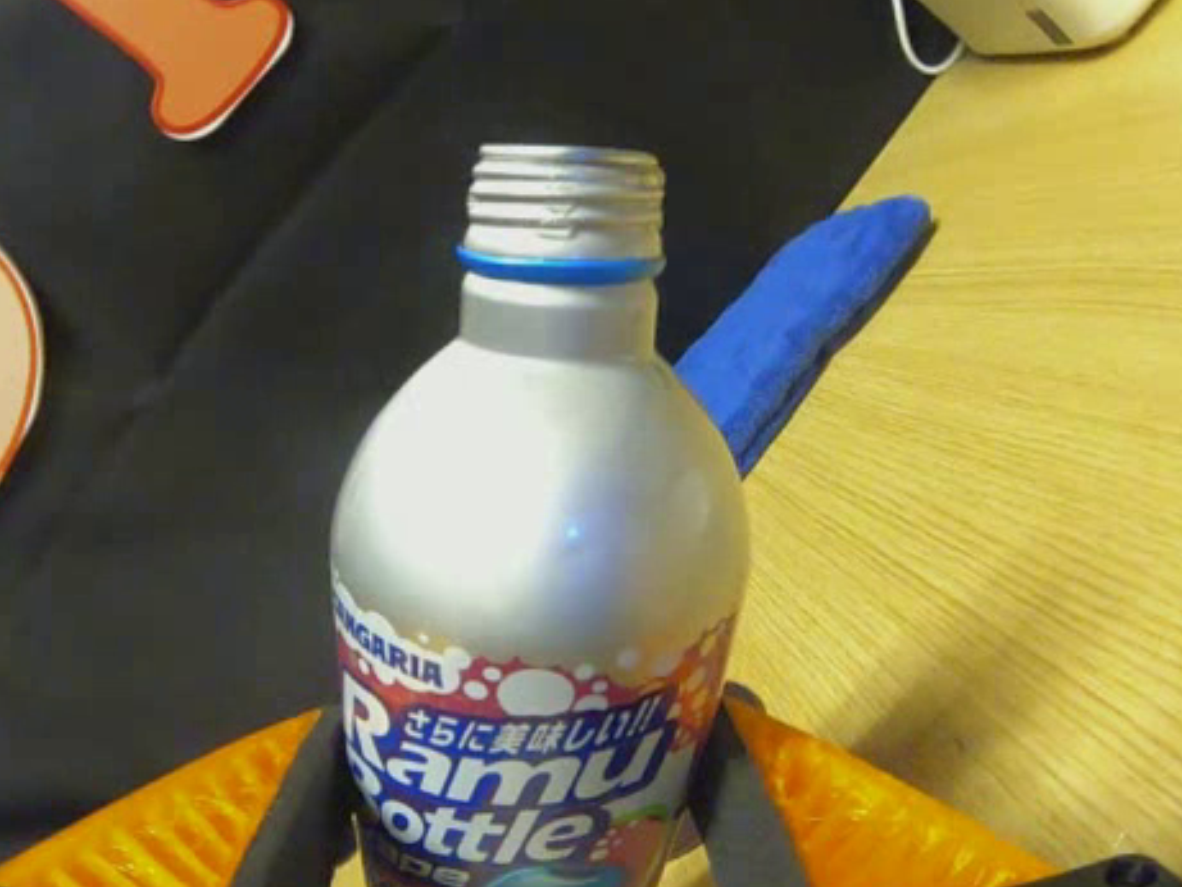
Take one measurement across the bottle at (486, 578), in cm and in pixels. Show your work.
Real size ≈ 5.2 cm
Edges: (332, 578), (744, 578)
Size in the image = 744 - 332 = 412 px
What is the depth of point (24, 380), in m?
0.473
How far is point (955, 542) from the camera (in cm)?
24.0
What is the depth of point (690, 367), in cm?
50.5
